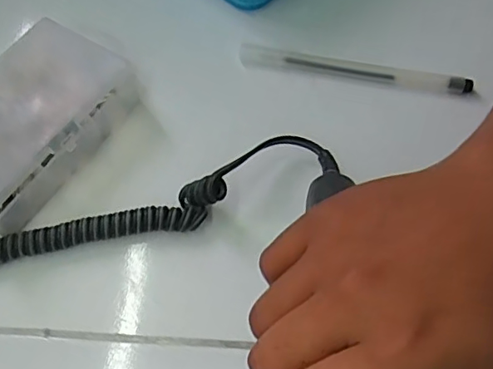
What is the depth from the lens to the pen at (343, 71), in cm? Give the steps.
Edge pixels: (240, 54), (473, 89)
True span across the view: about 14.8 cm
Span in the image = sqrt((473 - 240)^2 + (89 - 54)^2) = 236 px
Focal length: about 530 px
Distance = focal length * true span / span in the image = 530 * 14.8 / 236 = 33.2 cm
